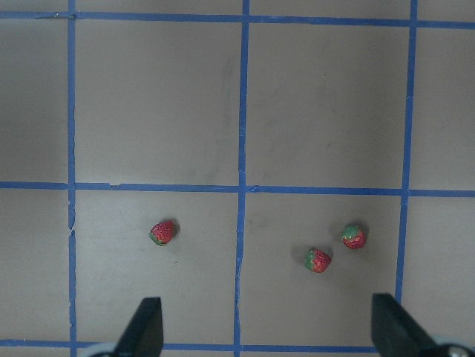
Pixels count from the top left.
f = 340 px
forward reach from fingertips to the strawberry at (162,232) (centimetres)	31
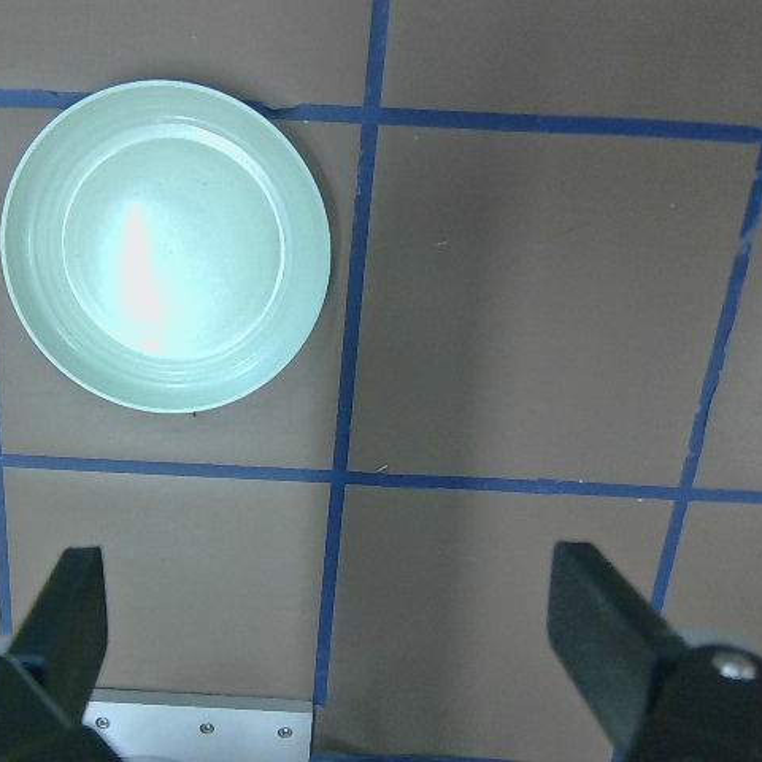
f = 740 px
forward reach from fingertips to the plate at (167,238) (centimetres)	32
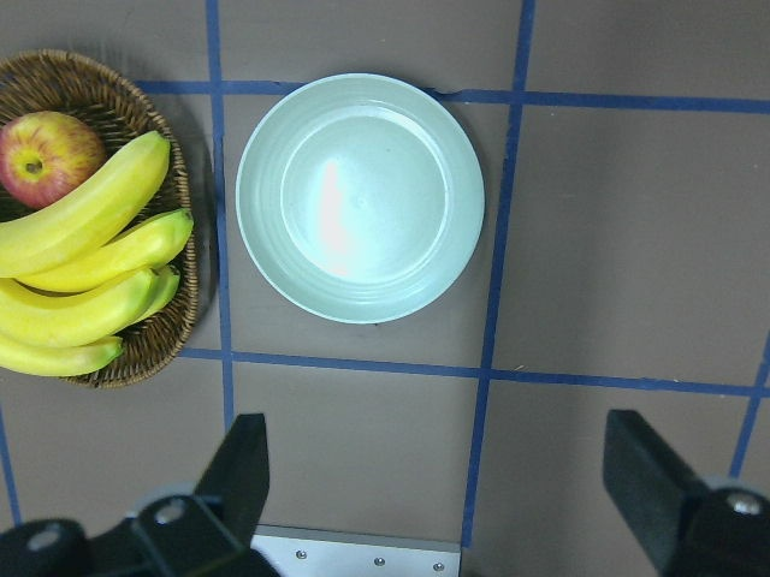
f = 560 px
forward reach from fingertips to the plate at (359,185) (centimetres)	31
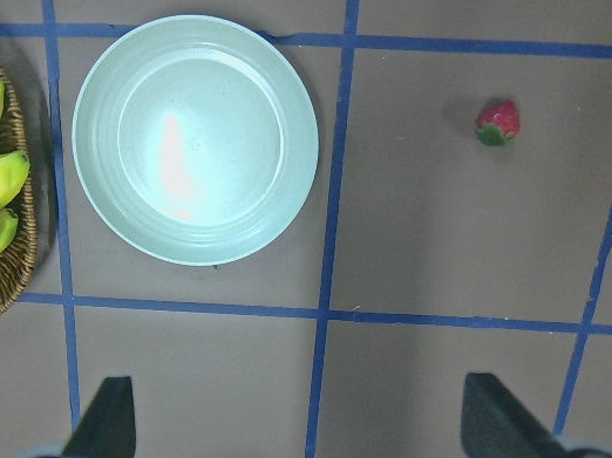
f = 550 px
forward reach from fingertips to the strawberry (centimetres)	28
